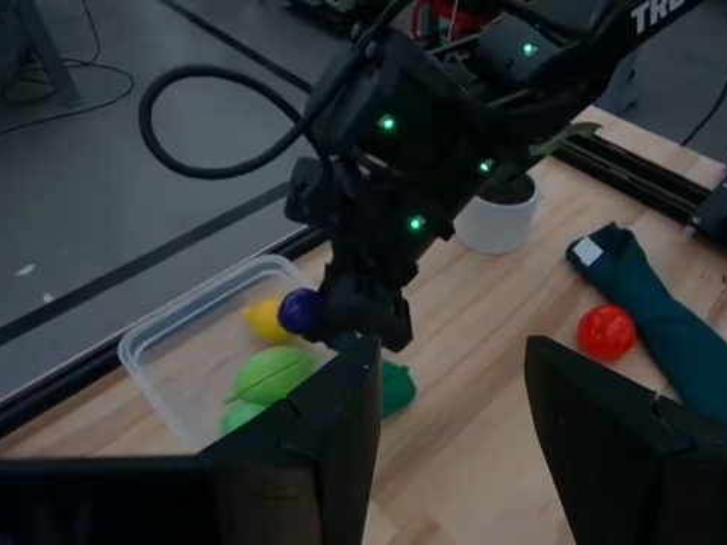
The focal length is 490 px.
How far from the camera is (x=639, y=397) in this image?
7.0cm

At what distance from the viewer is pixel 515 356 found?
0.495 m

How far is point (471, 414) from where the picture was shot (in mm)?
453

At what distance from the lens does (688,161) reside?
2.366ft

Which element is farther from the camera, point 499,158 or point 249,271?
point 249,271

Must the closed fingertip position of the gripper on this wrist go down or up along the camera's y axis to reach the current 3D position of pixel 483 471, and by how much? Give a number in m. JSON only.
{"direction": "down", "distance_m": 0.154}

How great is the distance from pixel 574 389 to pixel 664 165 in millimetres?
783

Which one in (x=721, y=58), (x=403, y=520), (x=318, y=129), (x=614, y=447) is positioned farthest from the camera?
(x=721, y=58)

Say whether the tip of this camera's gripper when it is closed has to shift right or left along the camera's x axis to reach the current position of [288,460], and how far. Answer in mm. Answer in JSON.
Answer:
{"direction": "left", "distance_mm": 29}

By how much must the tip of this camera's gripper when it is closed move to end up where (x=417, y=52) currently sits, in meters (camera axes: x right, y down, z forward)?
(0.009, -0.142, 0.161)

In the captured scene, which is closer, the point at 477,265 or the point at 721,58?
the point at 477,265

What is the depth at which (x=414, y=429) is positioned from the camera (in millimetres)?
445

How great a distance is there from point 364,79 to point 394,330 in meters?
0.149

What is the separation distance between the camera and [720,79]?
2.930 metres

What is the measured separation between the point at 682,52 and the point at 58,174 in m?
3.804

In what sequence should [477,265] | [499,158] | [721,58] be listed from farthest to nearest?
[721,58], [477,265], [499,158]

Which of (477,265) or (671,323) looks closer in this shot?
(671,323)

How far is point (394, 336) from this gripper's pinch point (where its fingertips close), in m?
0.203

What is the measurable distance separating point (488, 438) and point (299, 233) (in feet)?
1.042

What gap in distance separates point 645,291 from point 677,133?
2.535 meters

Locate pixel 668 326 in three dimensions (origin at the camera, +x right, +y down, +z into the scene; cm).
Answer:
(32.2, 5.7, 48.6)

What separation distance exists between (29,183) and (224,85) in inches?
42.24

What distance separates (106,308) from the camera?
165.4cm

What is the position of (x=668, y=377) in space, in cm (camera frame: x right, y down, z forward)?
(30.9, 10.7, 46.6)

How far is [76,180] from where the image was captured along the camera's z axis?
212.9 centimetres

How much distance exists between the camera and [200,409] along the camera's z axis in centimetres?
46.5

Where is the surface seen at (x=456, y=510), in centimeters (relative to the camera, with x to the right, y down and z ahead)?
(7.7, 19.7, 39.6)
